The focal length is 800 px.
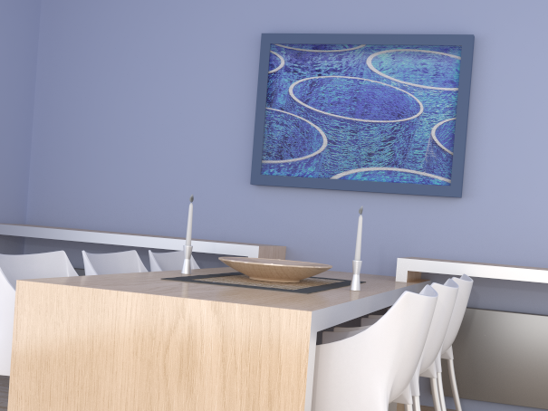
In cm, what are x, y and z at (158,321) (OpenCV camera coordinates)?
(-35, 36, 247)

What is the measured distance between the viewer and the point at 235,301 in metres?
2.46

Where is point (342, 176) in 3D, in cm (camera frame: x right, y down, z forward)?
(40, -17, 464)

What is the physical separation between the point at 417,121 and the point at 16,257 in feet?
7.76

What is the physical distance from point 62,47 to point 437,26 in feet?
8.03

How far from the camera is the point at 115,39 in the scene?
527cm

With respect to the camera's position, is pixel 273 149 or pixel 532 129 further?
pixel 273 149

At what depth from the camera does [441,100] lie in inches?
176

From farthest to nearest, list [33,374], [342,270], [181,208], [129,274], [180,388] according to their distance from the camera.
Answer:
[181,208], [342,270], [129,274], [33,374], [180,388]

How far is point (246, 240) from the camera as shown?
4.89 metres

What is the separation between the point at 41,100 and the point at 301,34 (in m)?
1.84

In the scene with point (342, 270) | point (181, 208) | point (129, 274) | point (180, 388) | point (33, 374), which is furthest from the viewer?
point (181, 208)

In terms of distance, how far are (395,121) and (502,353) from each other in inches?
56.0

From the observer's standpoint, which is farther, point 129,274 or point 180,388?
point 129,274

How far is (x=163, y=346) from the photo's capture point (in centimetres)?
246

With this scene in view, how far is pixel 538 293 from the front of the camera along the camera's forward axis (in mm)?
4307

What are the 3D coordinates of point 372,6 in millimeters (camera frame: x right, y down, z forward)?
(576, -1154, 4706)

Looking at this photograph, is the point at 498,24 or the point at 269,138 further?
the point at 269,138

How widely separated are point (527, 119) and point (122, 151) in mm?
2503

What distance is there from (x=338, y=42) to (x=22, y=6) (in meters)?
2.08

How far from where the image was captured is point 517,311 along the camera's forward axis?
434 cm

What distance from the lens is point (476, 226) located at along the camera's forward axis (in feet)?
14.6

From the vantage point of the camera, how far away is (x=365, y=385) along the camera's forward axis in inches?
94.6
